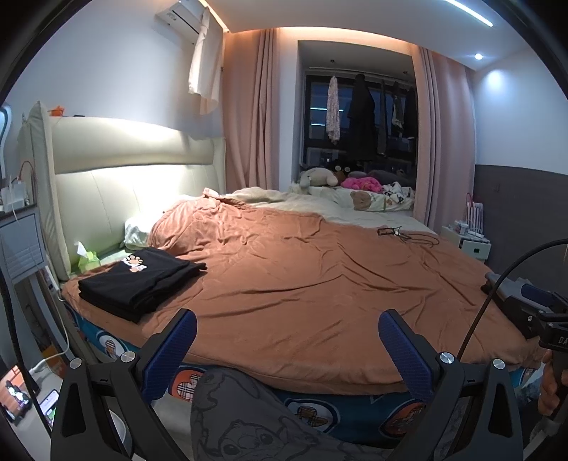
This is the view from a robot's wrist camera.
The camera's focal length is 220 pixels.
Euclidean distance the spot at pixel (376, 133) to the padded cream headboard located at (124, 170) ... 225 cm
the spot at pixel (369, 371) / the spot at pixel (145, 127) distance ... 142 cm
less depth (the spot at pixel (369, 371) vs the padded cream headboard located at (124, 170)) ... the spot at pixel (369, 371)
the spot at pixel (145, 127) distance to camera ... 91 cm
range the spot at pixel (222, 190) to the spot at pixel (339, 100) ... 162 cm
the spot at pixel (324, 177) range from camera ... 191 cm
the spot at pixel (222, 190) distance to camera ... 187 cm
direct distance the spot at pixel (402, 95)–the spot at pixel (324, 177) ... 146 cm
